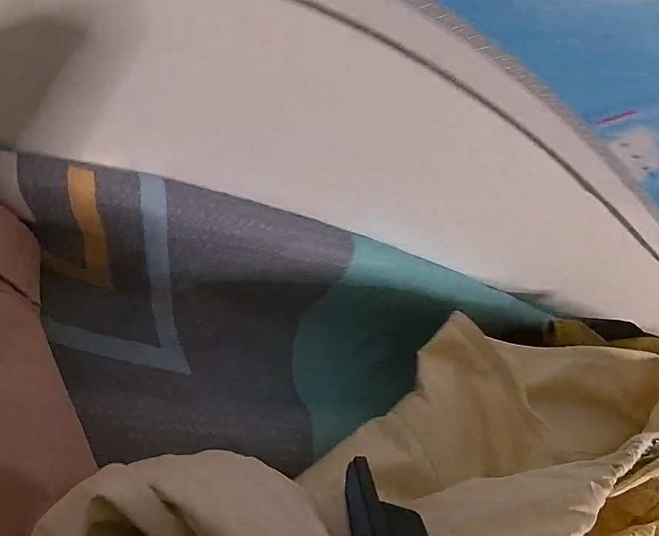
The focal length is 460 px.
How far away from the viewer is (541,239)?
222 mm

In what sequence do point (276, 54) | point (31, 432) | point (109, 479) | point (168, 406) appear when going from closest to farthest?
point (109, 479)
point (31, 432)
point (276, 54)
point (168, 406)

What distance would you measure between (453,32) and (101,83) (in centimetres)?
11.0

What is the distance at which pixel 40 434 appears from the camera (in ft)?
0.35

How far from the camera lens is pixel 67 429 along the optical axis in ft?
0.39

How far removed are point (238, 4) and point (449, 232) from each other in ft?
0.48

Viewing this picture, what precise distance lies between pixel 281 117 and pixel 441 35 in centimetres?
6.1

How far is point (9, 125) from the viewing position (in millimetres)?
131

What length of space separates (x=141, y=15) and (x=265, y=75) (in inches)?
1.72

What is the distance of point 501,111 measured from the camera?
0.490 ft

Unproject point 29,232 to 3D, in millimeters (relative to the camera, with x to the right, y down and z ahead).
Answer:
(-114, -19, 148)

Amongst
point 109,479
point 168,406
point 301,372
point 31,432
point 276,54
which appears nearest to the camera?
point 109,479

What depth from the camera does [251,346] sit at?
0.695 feet

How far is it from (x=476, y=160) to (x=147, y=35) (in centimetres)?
12.7

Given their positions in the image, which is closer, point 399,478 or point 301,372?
point 399,478

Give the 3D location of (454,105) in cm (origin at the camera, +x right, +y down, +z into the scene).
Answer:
(4.4, -5.8, 14.8)

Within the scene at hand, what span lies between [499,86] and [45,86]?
5.88 inches

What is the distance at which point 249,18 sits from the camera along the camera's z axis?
116mm

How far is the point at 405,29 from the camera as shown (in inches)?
4.78

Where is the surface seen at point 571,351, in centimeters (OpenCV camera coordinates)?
(13.5, 4.0, 22.4)

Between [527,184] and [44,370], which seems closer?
[44,370]

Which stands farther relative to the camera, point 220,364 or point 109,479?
point 220,364

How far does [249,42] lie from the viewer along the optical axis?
123 millimetres
